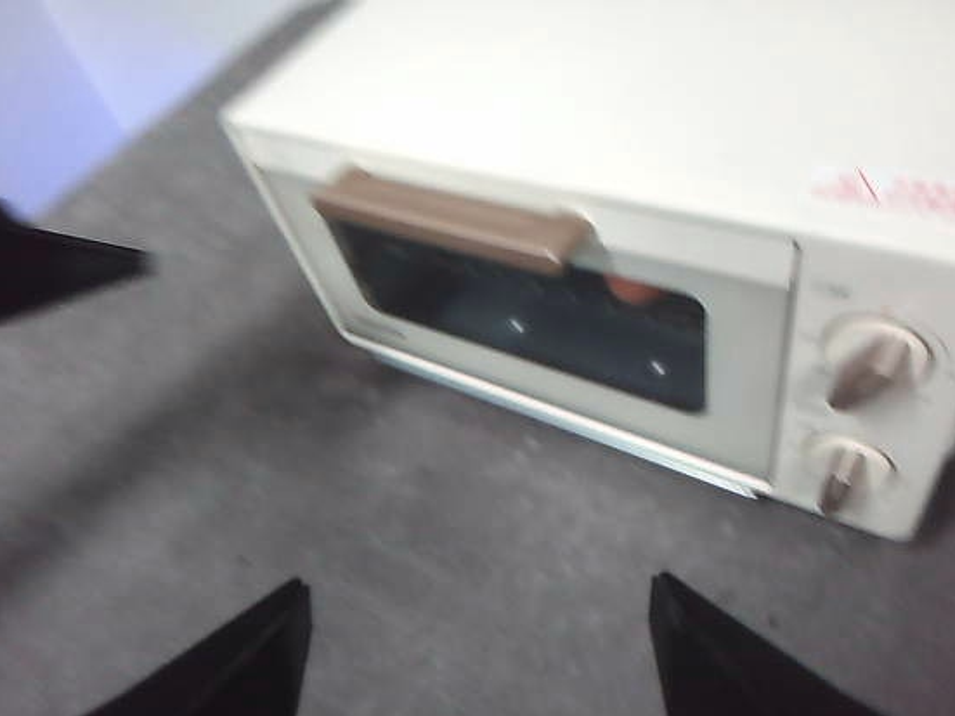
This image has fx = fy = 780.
[request] Determine the lateral and vertical displacement of the end effector required to align it with the oven at (604, 104) in the end effector's frame. (in cm)
[reply] right 5.1 / up 7.4
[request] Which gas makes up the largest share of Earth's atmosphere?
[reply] Nitrogen.
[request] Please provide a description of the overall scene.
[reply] A white toaster oven with a brown handle, a dark window and two control knobs rests on a mottled gray surface. Two dark gripper fingers extend from the bottom edge of the view, and another dark shape appears at the left edge. The image is somewhat blurry, and a pale bluish-white area is visible in the upper left corner.
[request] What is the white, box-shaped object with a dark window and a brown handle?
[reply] A toaster oven.
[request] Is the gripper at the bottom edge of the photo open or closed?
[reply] Open.
[request] Tell me whether the jaws would still fall short of the oven at (604, 104) once pushed 18 cm along their axis. Answer yes or no.
[reply] yes
